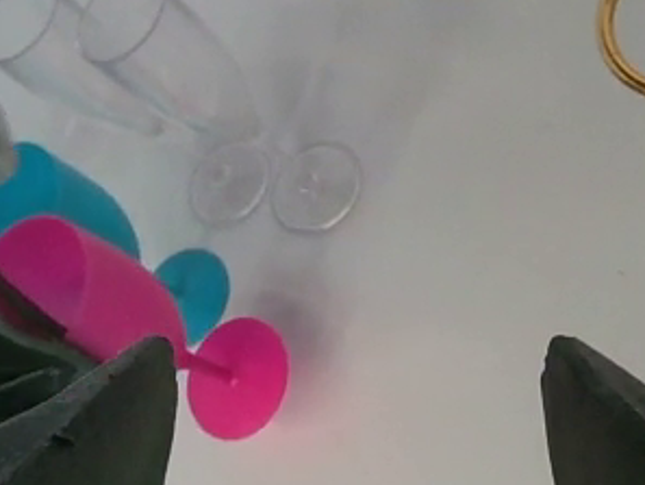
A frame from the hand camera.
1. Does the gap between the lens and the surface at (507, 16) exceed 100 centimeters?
no
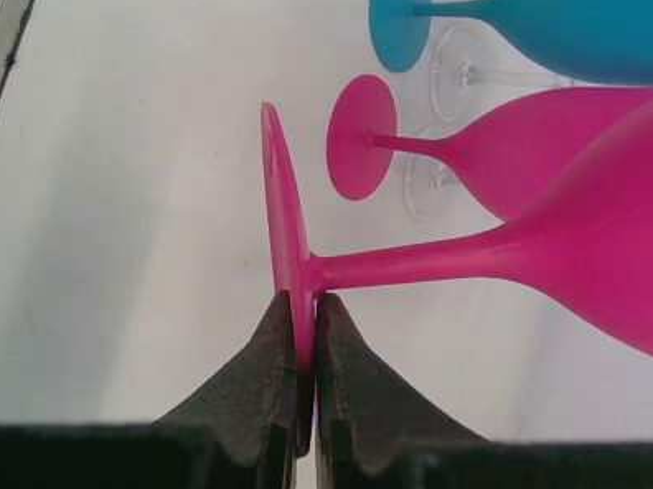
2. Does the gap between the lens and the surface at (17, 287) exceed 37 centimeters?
no
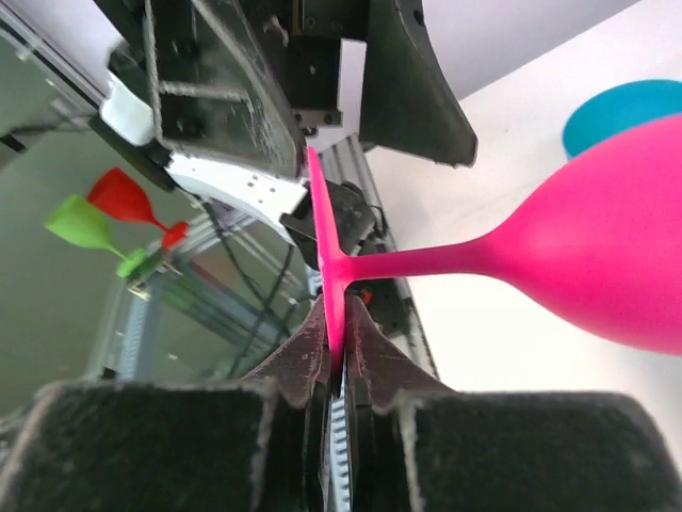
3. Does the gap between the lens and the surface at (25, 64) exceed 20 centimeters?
yes
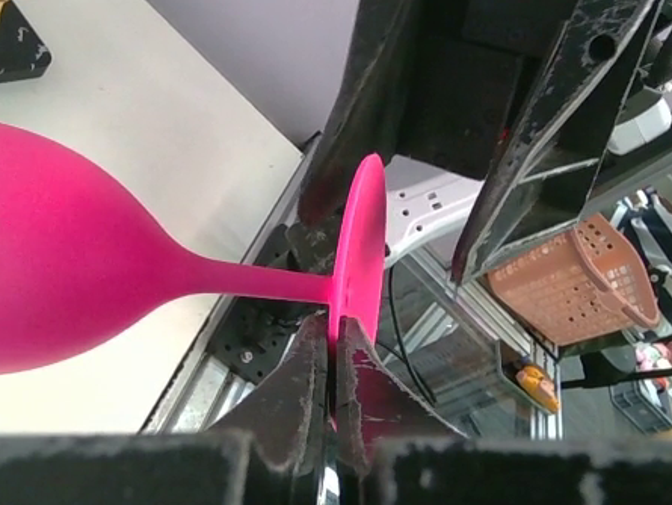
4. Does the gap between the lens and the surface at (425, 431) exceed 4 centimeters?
yes
